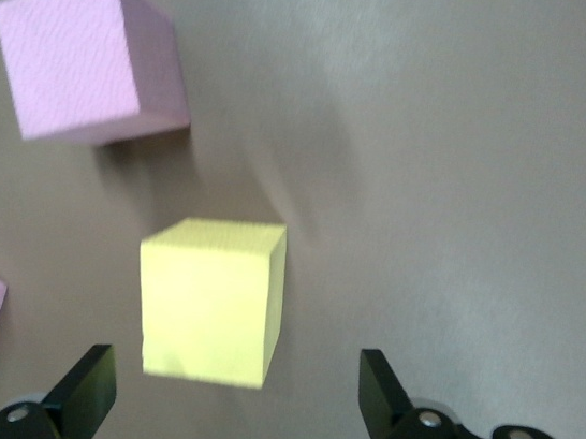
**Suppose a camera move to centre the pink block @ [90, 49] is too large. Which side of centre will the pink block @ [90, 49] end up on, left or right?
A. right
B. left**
A. right

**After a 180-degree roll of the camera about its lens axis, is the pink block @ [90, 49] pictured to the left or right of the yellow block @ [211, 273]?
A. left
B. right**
B. right

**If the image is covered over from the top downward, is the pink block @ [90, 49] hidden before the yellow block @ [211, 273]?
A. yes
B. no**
A. yes

